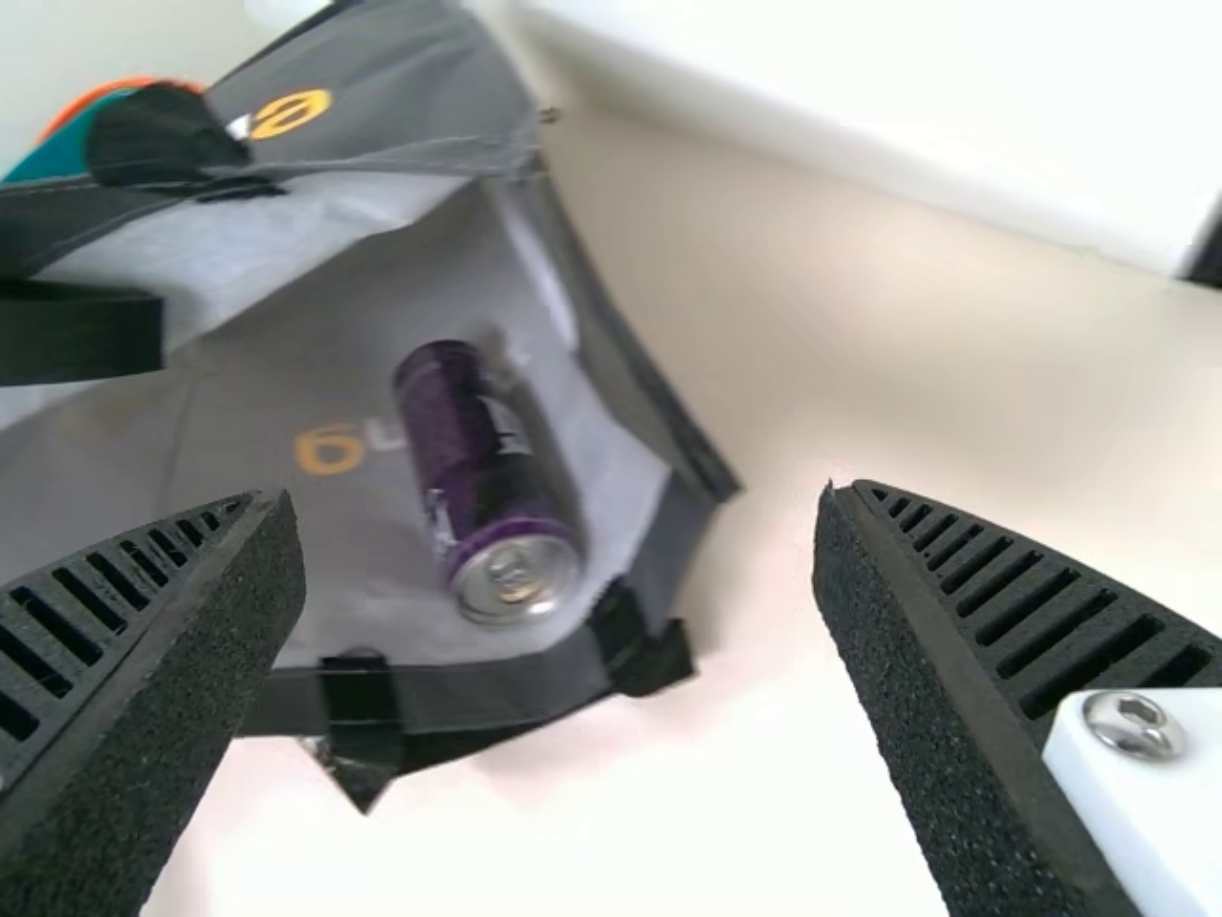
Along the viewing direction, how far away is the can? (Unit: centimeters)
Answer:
31.1 centimetres.
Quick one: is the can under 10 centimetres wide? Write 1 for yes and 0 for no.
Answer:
1
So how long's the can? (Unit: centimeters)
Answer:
14.9 centimetres.
